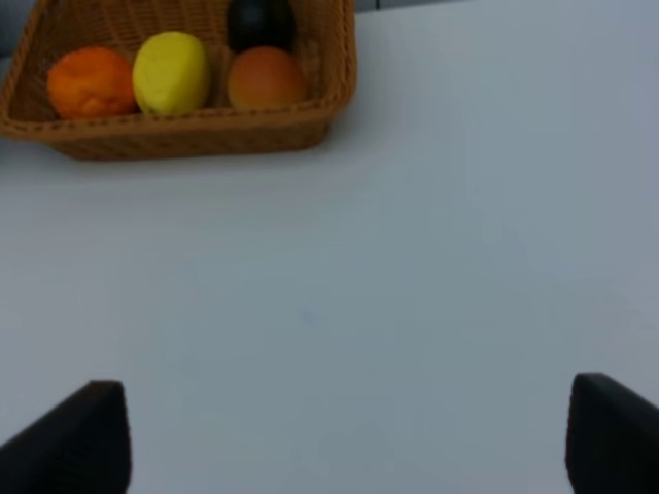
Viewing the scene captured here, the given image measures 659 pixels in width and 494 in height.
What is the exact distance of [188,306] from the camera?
456 mm

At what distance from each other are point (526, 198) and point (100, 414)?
0.433m

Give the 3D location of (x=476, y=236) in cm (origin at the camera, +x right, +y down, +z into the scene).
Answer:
(10.9, -0.9, 47.3)

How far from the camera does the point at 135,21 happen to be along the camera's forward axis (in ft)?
1.973

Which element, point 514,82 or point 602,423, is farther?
point 514,82

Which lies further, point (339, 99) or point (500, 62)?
point (500, 62)

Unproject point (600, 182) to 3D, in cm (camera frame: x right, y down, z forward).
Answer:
(21.0, -5.1, 49.3)

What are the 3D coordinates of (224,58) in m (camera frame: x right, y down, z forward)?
(-0.101, -0.181, 0.601)

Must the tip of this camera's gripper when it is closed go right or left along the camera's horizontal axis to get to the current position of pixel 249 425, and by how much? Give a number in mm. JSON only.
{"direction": "left", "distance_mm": 55}

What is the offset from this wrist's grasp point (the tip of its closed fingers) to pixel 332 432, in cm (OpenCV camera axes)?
(-0.2, 8.7, 28.0)

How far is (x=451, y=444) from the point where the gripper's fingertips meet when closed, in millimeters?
295

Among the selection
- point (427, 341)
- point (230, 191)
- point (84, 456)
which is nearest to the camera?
point (84, 456)

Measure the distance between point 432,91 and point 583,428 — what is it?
48.0 cm

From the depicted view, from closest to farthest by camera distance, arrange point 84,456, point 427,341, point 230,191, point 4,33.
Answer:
point 84,456 < point 427,341 < point 230,191 < point 4,33

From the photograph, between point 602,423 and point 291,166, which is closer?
point 602,423

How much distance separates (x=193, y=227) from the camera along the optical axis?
19.44 inches

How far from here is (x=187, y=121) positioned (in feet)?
1.520

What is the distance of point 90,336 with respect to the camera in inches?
17.62

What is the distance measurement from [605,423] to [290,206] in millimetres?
408

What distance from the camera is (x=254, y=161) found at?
0.527m

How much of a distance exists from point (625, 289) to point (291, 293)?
234mm

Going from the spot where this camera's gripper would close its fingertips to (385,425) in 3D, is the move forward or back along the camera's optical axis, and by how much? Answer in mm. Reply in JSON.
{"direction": "forward", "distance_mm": 280}

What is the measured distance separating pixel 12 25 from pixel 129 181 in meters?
0.270

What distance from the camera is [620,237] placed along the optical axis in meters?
0.465

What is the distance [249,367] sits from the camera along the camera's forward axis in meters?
0.427

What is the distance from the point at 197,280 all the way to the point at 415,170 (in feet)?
0.639

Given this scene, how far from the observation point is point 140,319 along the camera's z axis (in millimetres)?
452
